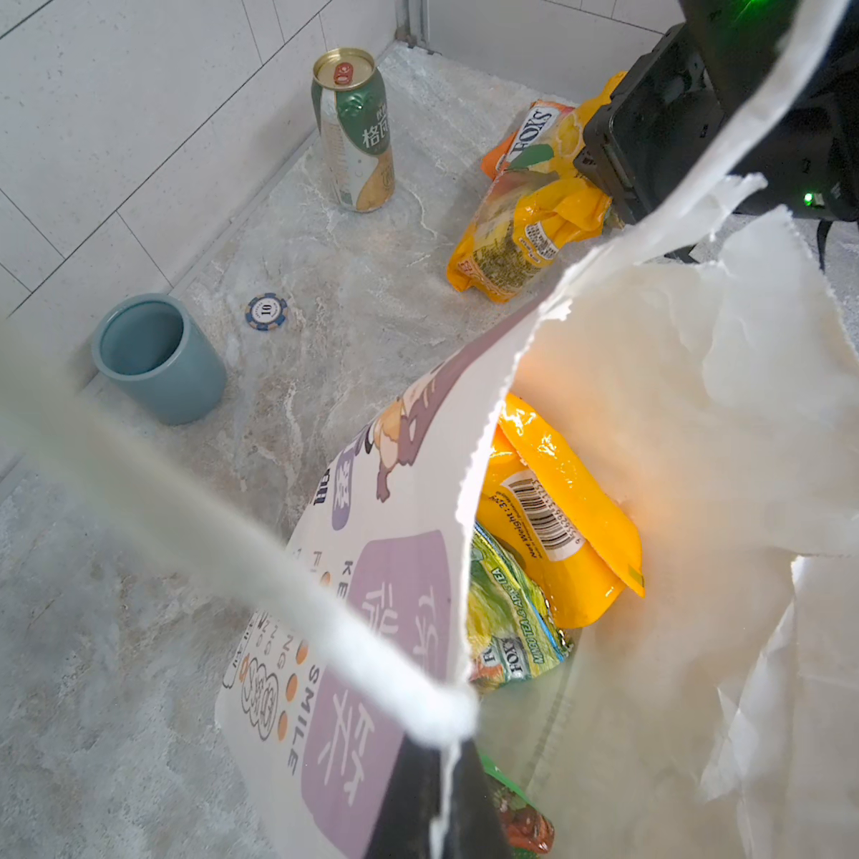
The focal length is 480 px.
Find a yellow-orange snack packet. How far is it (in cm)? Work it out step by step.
Position in the image: (546, 508)
Edges: (507, 547), (595, 480)
Span in the image = √((595 - 507)² + (547 - 480)²) = 111 px
Real span ≈ 5.8 cm
Depth = focal length · real span / span in the image = 480 · 5.8 / 111 = 25.1 cm
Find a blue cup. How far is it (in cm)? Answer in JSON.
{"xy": [149, 347], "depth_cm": 41.4}
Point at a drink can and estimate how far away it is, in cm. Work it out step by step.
Position in the image: (346, 91)
Edges: (319, 134), (388, 125)
Span in the image = √((388 - 319)² + (134 - 125)²) = 70 px
Real span ≈ 6.6 cm
Depth = focal length · real span / span in the image = 480 · 6.6 / 70 = 45.3 cm
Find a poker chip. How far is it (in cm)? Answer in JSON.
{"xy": [264, 308], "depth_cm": 47.1}
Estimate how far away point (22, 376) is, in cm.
41.6
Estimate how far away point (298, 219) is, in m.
0.516
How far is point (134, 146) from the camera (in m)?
0.433
